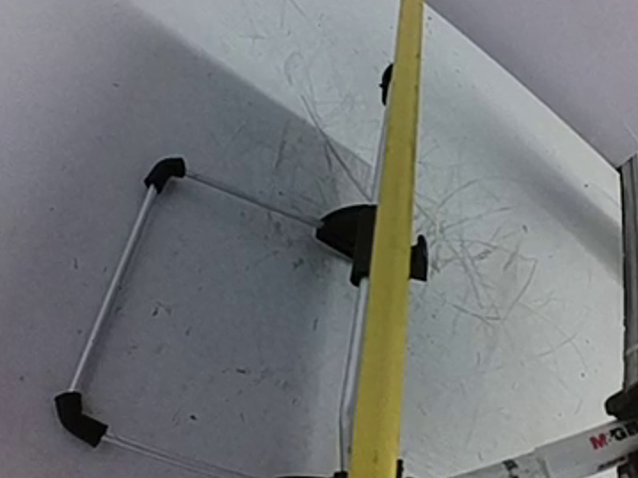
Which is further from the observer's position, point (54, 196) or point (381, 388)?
point (54, 196)

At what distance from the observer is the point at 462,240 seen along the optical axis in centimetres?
42.9

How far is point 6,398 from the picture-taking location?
8.83 inches

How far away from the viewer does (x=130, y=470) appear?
237 millimetres

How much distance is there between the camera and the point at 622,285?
1.706ft

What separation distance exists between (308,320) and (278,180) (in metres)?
0.092

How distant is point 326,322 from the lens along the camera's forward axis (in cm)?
33.1

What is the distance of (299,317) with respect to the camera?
1.061 ft

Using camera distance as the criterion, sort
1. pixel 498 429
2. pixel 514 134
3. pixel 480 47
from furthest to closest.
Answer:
pixel 480 47, pixel 514 134, pixel 498 429

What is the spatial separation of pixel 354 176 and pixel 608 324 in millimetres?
261

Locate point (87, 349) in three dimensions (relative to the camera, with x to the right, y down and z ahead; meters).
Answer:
(-0.103, 0.050, 0.254)

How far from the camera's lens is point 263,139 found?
0.380 m

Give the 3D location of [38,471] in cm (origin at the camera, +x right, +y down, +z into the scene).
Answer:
(-11.4, 9.5, 21.6)

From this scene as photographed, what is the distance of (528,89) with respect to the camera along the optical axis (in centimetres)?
66.5

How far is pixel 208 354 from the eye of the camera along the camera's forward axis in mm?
286

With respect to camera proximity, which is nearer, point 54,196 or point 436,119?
point 54,196

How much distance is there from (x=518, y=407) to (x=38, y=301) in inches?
11.46

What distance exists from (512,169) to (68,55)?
379 mm

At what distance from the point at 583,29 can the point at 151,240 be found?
530 millimetres

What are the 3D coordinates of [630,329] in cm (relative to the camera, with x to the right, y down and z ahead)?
(27.2, 8.4, 48.1)

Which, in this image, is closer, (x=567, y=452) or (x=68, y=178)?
(x=567, y=452)

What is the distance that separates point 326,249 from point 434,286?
3.20 inches

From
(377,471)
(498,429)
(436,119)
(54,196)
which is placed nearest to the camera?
(377,471)
